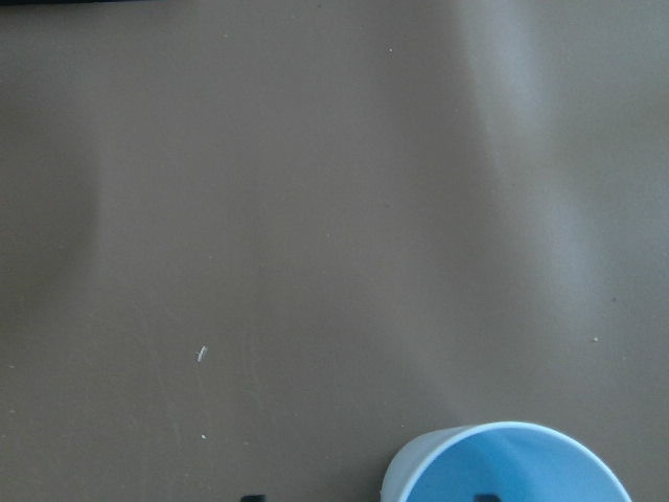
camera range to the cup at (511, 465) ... 22 cm
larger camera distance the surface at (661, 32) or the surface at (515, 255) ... the surface at (661, 32)
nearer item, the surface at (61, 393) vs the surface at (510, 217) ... the surface at (61, 393)
